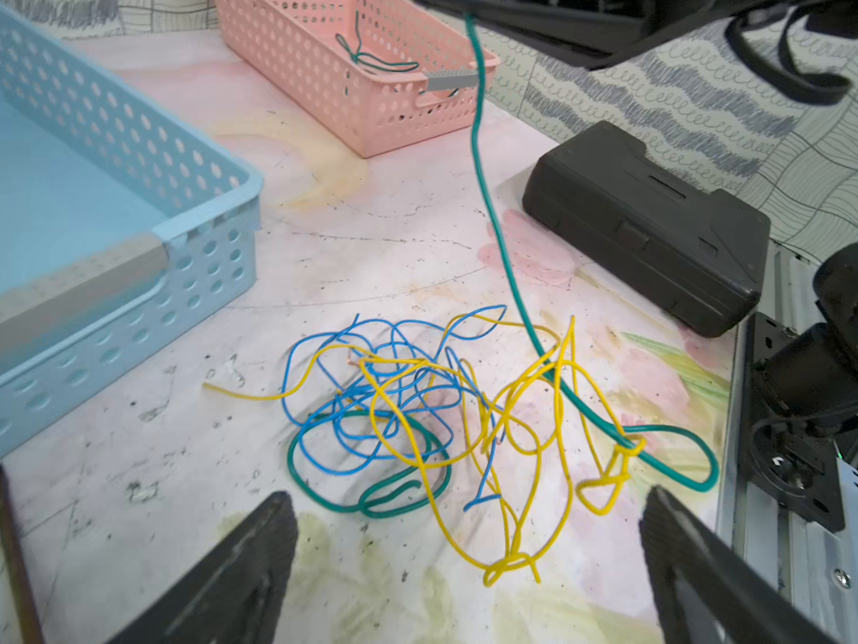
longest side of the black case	221mm
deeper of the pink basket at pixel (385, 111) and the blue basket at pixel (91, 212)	the pink basket
